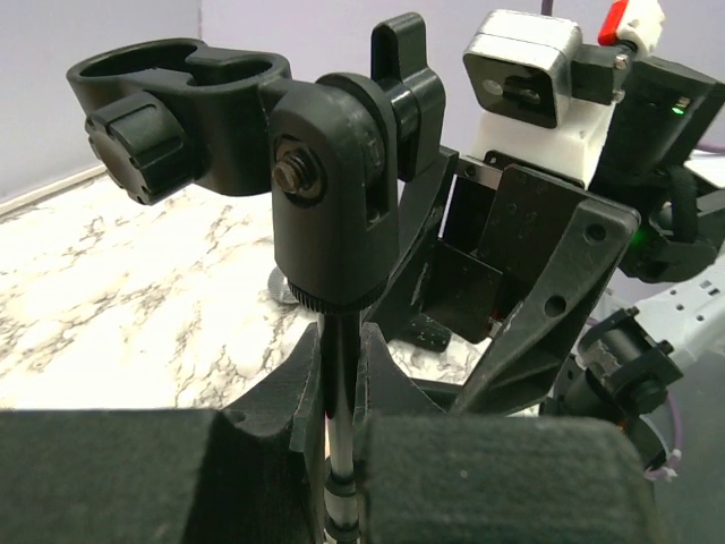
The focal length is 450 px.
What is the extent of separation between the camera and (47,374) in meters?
0.420

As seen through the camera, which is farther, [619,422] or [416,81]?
[619,422]

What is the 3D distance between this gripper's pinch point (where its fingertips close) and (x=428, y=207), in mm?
91

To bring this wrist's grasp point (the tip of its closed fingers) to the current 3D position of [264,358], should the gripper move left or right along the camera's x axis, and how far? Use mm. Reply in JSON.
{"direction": "left", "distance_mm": 106}

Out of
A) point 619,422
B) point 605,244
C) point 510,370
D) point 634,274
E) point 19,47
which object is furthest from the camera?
point 19,47

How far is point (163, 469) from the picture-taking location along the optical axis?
1.24 inches

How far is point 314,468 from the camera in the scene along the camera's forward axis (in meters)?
0.079

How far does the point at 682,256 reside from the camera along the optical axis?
27.7cm

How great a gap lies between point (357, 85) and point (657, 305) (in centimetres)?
46.7

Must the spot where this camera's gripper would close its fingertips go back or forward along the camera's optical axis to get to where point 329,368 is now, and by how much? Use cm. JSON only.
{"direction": "back", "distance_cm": 3.9}

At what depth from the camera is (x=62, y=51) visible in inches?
22.97

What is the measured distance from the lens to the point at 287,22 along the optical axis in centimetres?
72.5

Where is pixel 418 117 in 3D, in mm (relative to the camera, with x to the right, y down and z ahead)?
(10, -29, 81)

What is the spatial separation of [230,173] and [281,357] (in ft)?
1.445

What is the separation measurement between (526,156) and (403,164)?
0.145 m

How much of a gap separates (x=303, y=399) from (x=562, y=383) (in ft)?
1.801

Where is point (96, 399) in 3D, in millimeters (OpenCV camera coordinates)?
(-254, 115, 413)

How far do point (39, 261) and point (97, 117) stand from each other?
56.7 centimetres

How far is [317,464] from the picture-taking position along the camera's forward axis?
86 millimetres

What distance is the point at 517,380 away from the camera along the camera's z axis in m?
0.202

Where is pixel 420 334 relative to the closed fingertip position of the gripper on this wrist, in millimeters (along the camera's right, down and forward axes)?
(74, 52, 397)

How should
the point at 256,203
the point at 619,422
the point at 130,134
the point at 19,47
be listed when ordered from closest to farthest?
the point at 130,134 < the point at 619,422 < the point at 19,47 < the point at 256,203

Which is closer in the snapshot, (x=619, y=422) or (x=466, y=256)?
(x=466, y=256)

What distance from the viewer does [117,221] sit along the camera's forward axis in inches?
24.04

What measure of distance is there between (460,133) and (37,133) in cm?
60.9

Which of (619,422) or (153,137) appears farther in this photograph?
(619,422)

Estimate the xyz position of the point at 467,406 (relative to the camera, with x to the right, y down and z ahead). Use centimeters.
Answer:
(4.1, 5.3, 18.1)
